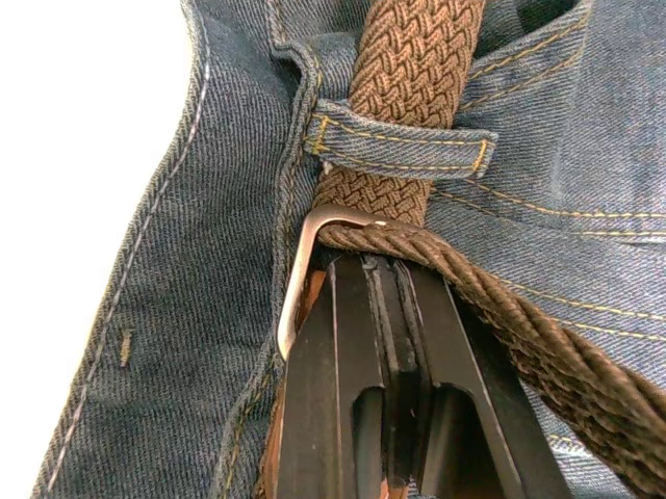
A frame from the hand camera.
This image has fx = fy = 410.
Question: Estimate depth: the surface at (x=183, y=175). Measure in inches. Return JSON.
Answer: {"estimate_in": 3.4}

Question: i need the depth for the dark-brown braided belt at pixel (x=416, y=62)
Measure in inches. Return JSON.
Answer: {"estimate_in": 3.3}

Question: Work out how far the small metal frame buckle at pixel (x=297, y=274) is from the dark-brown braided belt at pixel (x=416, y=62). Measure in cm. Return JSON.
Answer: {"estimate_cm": 5.1}

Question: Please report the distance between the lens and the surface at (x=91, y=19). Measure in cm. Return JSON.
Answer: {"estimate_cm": 9.3}

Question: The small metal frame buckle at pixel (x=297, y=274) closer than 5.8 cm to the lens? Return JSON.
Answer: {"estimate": false}

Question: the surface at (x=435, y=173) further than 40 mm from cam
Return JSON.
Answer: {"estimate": true}

